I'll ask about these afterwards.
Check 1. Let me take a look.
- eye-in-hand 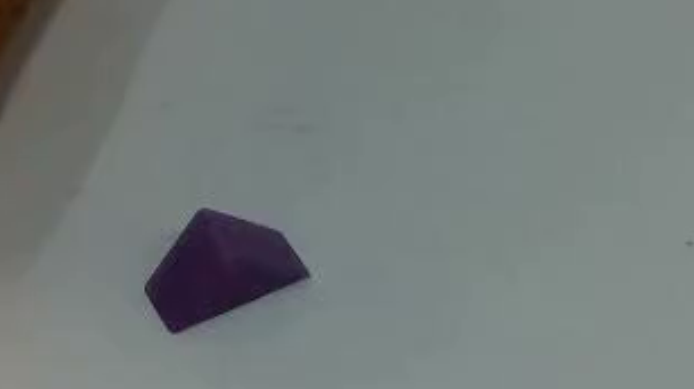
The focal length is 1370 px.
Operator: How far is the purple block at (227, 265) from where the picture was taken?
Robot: 51.2 cm.
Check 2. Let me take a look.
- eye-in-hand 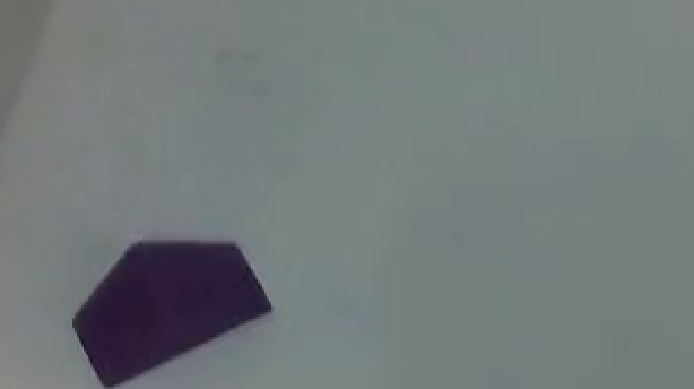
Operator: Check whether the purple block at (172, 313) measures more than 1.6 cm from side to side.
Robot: Yep.
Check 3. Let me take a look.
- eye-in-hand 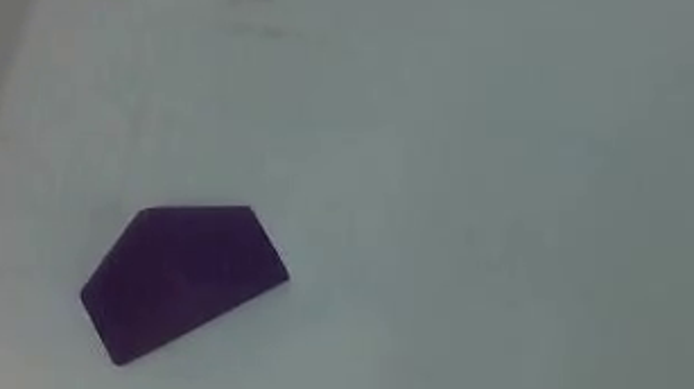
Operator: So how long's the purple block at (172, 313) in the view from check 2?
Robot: 5.9 cm.
